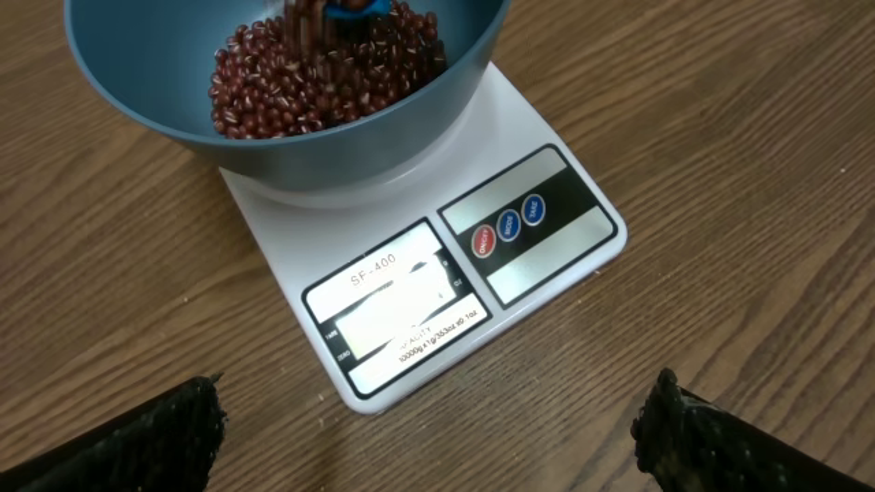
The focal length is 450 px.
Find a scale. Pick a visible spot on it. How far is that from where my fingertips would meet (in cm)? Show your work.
Where the fingertips would meet: pixel (434, 404), depth ≈ 9.5 cm
Scale: pixel (417, 257), depth ≈ 20.4 cm
Ahead = object depth − fingertip depth = 20.4 − 9.5 = 10.9 cm
Right of the fingertips ≈ -0.9 cm
Down from the fingertips ≈ -2.9 cm
Total distance = √(ahead² + right² + down²) = √(10.9² + (-0.9)² + (-2.9)²) = 11.3 cm
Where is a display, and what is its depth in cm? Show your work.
Pixel: (393, 306)
Edges: (329, 348), (459, 266)
Size in pixels = √((459 − 329)² + (348 − 266)²) = 154 px
Actual size ≈ 6.8 cm
Depth = focal length × actual size / size in pixels = 450 × 6.8 / 154 = 19.9 cm
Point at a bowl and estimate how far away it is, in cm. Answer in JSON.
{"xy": [144, 43], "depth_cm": 18.7}
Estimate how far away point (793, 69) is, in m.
0.255
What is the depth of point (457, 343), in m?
0.194
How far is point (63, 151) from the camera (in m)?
0.261
